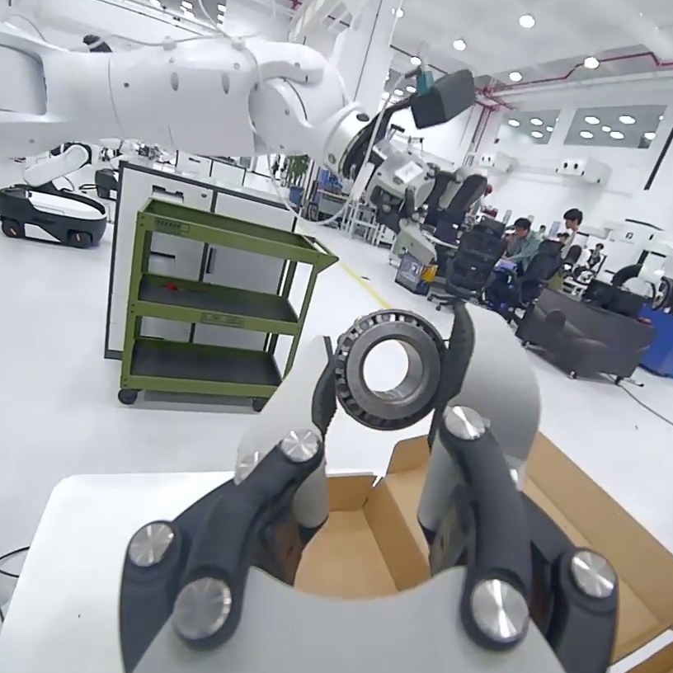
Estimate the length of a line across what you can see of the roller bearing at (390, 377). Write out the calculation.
Actual size ~ 4.0 cm
Edge pixels: (390, 310), (390, 430)
Size in the image = 430 - 310 = 120 px
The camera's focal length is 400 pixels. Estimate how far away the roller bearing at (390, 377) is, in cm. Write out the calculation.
Distance = focal length * actual size / size in the image = 400 * 4.0 / 120 = 13.3 cm
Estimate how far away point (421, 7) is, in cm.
503.3
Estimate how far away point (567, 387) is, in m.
2.786
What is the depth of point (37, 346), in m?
1.647
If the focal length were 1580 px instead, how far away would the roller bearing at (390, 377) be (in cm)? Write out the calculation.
Distance = focal length * actual size / size in the image = 1580 * 4.0 / 120 = 52.7 cm
